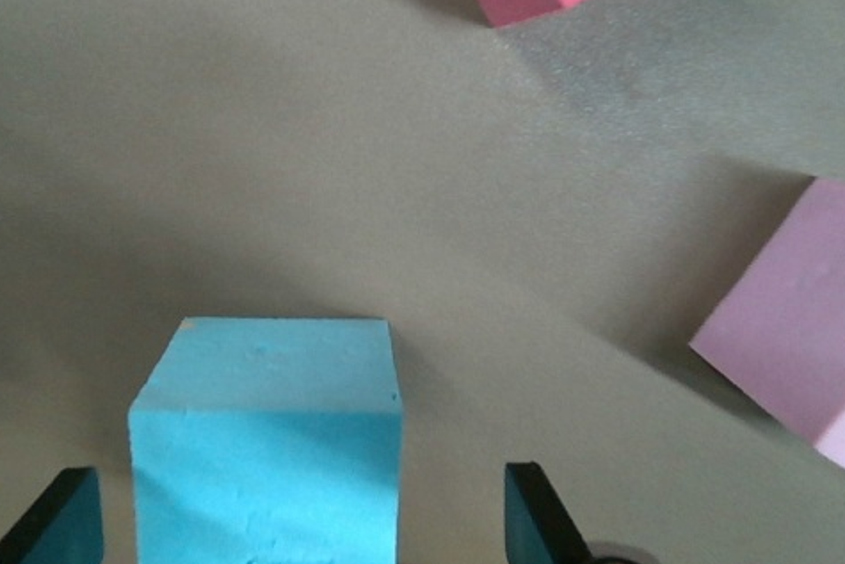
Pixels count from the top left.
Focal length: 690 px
the pink block near (813, 331) vertical misalignment, end effector frame:
up 1.2 in
in-plane offset from the tool axis to the light blue block near (264, 420):
left 0.3 in, up 0.7 in
lateral correction for the pink block near (813, 331):
right
